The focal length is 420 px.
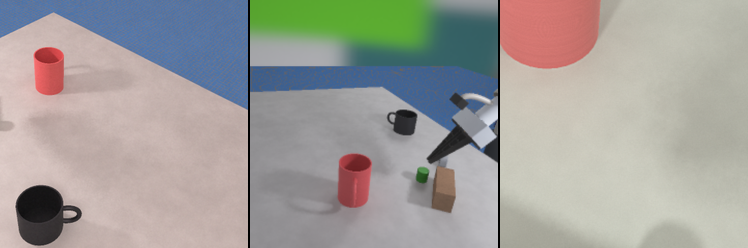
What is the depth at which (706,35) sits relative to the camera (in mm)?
342

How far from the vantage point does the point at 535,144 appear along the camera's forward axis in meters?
0.276

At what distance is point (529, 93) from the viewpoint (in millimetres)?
296

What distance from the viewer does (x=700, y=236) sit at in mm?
255

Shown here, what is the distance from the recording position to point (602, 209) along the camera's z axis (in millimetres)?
257
